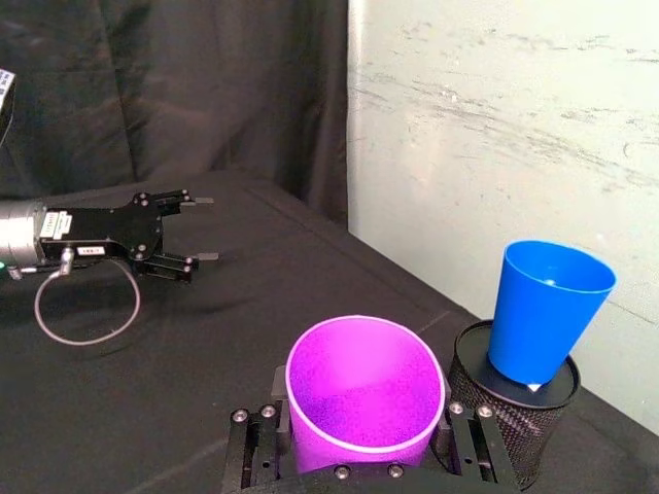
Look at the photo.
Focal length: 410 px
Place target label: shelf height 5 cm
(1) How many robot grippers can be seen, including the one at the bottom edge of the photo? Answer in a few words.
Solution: Two grippers
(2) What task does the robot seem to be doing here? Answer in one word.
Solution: Stacking
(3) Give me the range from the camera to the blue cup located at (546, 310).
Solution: 0.231 metres
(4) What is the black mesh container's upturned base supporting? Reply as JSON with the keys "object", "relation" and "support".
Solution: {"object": "blue cup", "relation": "on", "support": "black mesh container"}
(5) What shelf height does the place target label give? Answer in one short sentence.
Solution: The label gives a shelf height of 5 cm.
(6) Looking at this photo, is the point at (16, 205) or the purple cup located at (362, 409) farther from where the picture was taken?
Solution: the point at (16, 205)
